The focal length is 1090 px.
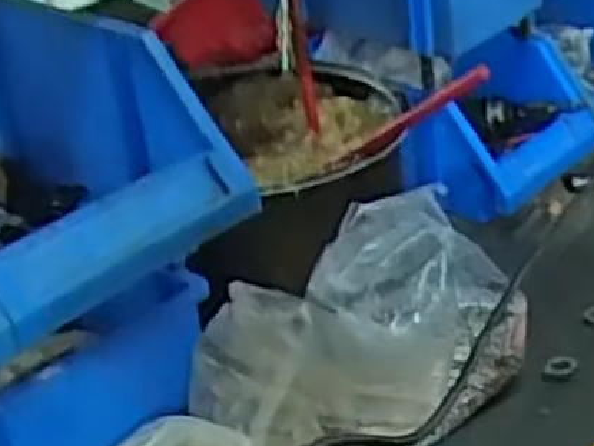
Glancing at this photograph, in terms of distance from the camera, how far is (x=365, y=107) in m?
0.85

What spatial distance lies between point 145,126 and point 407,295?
0.631ft

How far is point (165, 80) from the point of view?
0.58 meters

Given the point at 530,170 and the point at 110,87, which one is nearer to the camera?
the point at 110,87

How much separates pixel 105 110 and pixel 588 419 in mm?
348

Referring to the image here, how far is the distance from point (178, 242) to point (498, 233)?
375 mm

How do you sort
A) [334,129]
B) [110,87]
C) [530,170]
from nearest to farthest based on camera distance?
1. [110,87]
2. [334,129]
3. [530,170]

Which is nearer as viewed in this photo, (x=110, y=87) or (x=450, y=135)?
(x=110, y=87)

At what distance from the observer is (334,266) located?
0.67 metres

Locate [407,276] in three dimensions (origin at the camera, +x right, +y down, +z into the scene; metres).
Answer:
(0.069, 0.033, 0.676)

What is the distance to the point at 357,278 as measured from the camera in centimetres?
67.4

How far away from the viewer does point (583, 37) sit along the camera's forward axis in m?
1.06

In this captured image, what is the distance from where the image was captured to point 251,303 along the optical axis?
629mm

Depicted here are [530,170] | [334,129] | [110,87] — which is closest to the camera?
[110,87]

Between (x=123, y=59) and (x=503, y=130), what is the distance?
47.3cm

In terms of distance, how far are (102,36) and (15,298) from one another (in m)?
0.17

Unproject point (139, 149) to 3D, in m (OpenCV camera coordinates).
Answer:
(-0.084, -0.040, 0.615)

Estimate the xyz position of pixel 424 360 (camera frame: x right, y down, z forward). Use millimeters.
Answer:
(73, 79, 619)

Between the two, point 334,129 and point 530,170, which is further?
point 530,170

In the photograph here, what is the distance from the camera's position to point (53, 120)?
67.8 centimetres

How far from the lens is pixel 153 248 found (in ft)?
1.80

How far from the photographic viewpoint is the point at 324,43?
998 mm

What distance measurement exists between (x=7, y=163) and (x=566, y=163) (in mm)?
476
